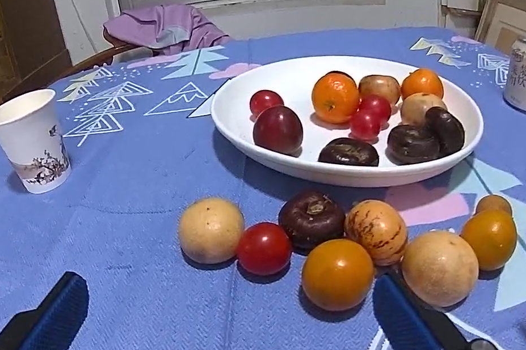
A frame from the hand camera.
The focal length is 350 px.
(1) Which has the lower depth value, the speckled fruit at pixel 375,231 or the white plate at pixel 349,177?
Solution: the speckled fruit
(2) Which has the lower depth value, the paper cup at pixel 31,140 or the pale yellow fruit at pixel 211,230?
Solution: the pale yellow fruit
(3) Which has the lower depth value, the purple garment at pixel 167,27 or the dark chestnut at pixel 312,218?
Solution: the dark chestnut
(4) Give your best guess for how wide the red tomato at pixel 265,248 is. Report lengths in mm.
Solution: ~30 mm
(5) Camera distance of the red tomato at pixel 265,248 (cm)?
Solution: ~18.6 cm
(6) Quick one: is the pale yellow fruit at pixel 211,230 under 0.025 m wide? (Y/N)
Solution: N
